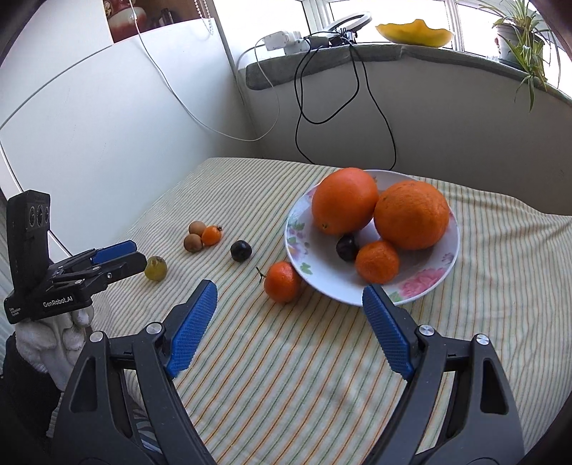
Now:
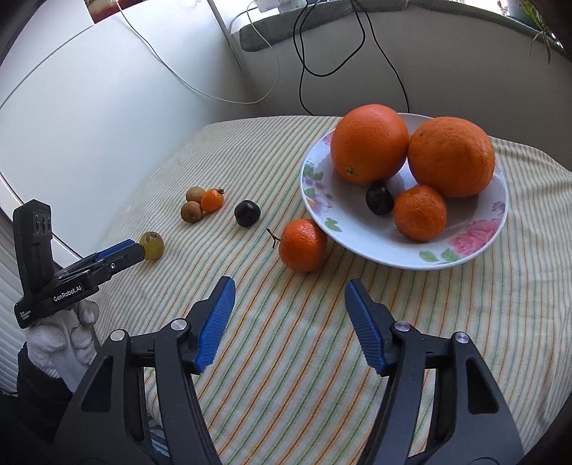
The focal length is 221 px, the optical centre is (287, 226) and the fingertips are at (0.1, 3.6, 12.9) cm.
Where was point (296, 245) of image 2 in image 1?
[276, 282]
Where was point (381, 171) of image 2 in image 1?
[350, 227]
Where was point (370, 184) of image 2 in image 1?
[341, 236]
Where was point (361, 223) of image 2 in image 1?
[330, 268]
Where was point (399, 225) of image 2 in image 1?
[359, 271]
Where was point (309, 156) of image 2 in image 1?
[295, 207]
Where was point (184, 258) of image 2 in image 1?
[185, 282]
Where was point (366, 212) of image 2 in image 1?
[336, 258]
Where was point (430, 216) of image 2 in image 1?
[381, 266]
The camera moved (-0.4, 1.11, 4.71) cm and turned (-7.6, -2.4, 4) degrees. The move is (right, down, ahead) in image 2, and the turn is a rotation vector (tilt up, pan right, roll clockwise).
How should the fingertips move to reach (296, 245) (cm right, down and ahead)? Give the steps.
Match in image 1: (276, 282)
Lens distortion: small
Corrected for the turn = (276, 282) rotated by (7.6, 2.4, -4) degrees = (288, 252)
Parallax in x = 288 - 296 = -8 px, too small to triangulate
Depth: about 14.2 cm
Right of the camera = (x - centre x) * depth / focal length = (296 - 287) * 14.2 / 221 = 0.6 cm
Down from the camera = (y - centre y) * depth / focal length = (245 - 226) * 14.2 / 221 = 1.2 cm
Offset = (right, down, depth) - fingertips = (0.6, 1.2, 14.2) - (0.1, 3.6, 12.9) = (0.5, -2.4, 1.3) cm
If I closed now, would that point be between the fingertips? no
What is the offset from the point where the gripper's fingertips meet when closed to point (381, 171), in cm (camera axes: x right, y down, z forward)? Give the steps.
Match in image 1: (350, 227)
Lens distortion: too large to triangulate
Depth: about 15.1 cm
Right of the camera: about 7.0 cm
Down from the camera: about -4.1 cm
Offset = (right, down, depth) - fingertips = (7.0, -4.1, 15.1) - (0.1, 3.6, 12.9) = (6.9, -7.7, 2.2) cm
If I closed now, would that point be between the fingertips? no
